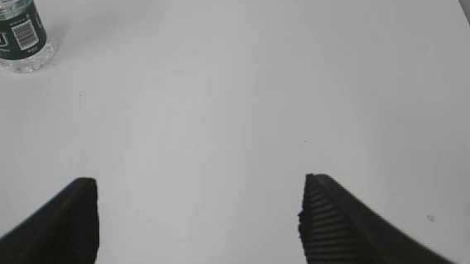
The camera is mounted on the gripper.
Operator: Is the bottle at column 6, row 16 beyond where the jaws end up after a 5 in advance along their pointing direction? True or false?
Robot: True
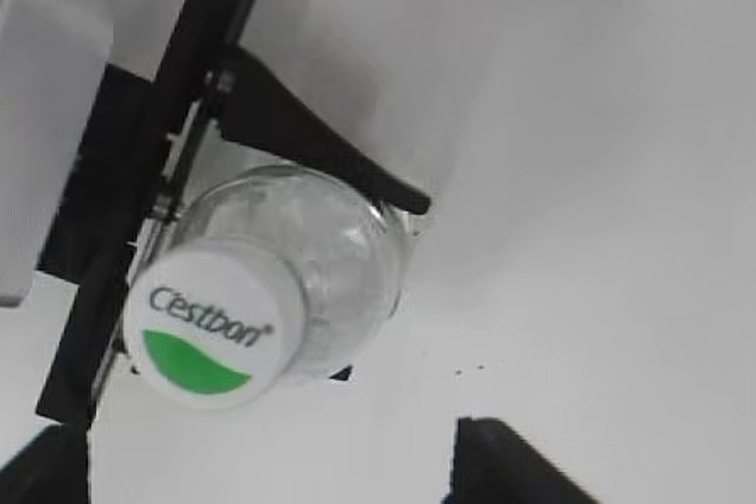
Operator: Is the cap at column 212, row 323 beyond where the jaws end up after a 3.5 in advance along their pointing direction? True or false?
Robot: False
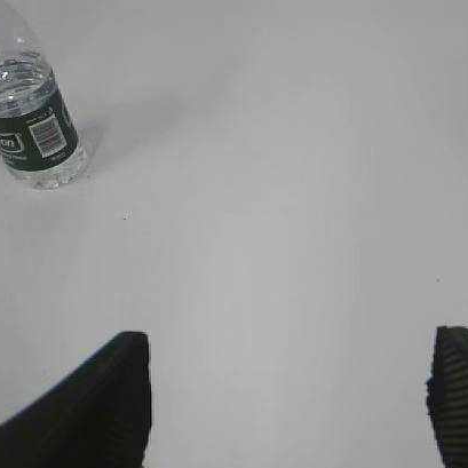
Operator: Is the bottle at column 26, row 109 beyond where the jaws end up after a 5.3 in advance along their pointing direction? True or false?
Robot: True
